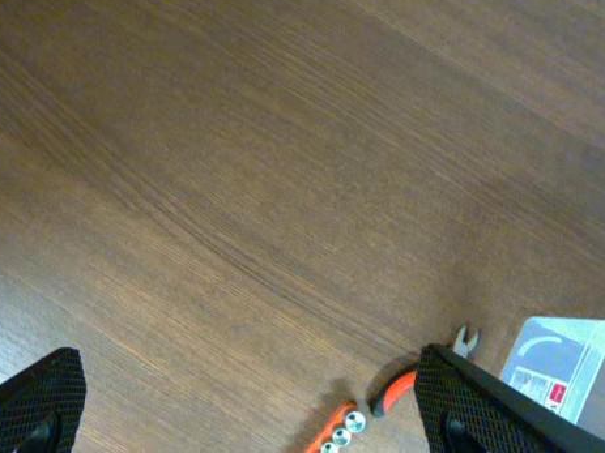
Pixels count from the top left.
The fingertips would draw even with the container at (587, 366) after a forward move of 13.2 cm.
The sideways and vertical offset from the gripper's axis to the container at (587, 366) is 21.6 cm to the right and 13.3 cm down.
